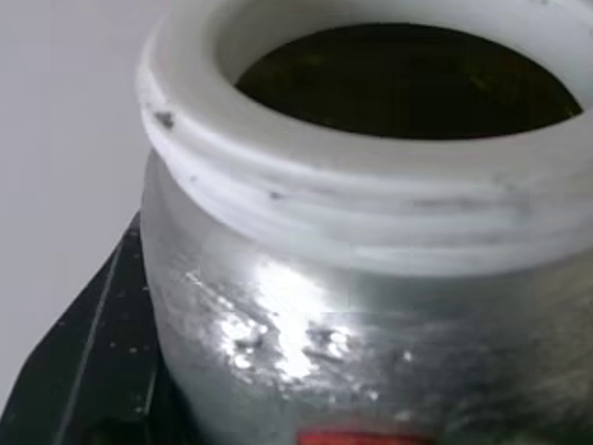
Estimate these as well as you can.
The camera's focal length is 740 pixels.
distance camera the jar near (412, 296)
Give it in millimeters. 53
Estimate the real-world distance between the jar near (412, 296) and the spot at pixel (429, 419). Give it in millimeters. 10
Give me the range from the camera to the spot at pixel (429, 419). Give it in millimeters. 56
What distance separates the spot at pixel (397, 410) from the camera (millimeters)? 56
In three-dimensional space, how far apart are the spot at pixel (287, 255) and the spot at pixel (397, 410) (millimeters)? 14
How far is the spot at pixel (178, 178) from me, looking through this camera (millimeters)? 55
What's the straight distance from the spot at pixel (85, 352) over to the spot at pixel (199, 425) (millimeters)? 12
